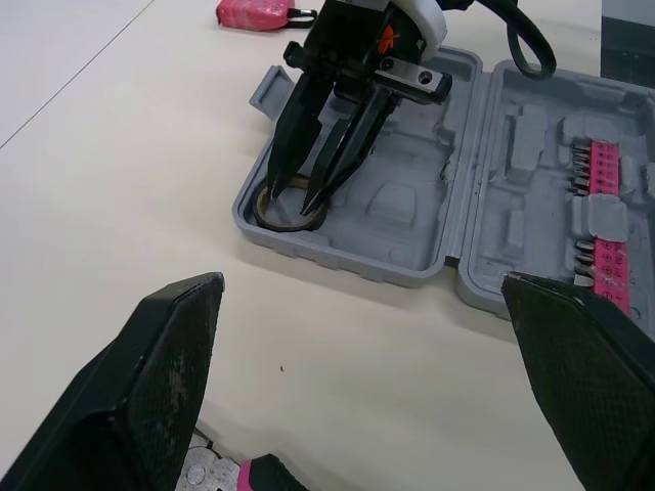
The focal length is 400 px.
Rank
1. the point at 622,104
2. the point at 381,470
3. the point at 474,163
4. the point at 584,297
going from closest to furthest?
the point at 584,297
the point at 381,470
the point at 474,163
the point at 622,104

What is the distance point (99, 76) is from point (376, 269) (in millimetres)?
272

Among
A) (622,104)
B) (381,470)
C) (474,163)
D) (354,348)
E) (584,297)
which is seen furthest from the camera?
(622,104)

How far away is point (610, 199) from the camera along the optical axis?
23.0 cm

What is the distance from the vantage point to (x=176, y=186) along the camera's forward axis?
252mm

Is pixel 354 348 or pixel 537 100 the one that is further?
pixel 537 100

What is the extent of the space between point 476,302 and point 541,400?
0.411 feet

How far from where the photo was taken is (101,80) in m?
0.31

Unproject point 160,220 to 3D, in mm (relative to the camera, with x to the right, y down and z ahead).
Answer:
(-101, -17, 239)

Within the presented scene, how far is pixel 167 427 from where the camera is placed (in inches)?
2.68

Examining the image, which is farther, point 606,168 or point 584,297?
point 606,168

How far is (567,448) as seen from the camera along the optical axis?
76 mm

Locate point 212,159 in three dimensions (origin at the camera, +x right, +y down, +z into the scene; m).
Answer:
(-0.077, -0.059, 0.264)

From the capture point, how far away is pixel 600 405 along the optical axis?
0.07 meters

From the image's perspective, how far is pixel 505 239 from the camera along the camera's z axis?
0.23 m

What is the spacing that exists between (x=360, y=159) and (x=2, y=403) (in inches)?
8.25

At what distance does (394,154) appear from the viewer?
26.5cm

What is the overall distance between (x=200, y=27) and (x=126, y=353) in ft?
1.18

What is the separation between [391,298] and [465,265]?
0.04 meters

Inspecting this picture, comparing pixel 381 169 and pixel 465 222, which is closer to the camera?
pixel 465 222

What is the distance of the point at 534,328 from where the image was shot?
87mm

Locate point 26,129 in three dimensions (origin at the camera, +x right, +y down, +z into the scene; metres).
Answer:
(-0.217, -0.086, 0.284)

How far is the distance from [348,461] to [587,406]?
0.439 feet
